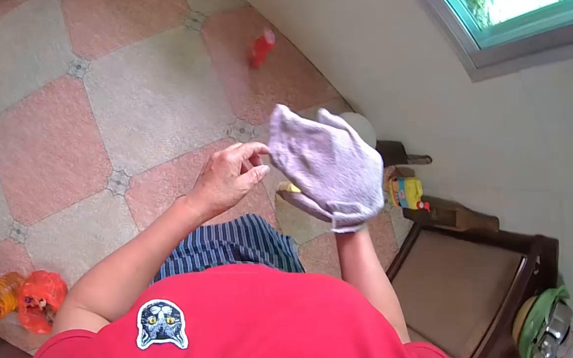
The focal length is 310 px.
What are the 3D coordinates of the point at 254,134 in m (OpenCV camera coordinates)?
(-0.139, -0.196, 1.328)

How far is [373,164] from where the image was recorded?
1.690ft

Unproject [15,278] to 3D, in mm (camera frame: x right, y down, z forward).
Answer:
(-1225, 444, 926)

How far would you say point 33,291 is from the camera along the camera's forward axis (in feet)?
2.834

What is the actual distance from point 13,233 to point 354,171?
149.2 cm

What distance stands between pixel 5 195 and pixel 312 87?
1551 millimetres

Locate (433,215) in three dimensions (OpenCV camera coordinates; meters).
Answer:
(0.735, 0.165, 1.376)

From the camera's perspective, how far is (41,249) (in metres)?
1.028

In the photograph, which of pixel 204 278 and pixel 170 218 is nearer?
pixel 204 278

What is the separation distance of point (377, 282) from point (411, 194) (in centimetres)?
105.9

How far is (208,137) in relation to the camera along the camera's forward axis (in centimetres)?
127.2

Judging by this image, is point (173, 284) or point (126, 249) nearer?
point (173, 284)

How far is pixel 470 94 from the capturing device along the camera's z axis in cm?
85.8

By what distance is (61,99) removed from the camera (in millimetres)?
1047

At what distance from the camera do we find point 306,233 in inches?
56.18

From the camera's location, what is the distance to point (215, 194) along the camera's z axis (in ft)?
1.201

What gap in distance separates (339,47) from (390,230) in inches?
37.68

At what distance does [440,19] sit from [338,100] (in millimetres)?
774

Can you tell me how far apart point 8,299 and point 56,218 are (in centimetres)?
44.2

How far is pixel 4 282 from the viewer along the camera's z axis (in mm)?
817
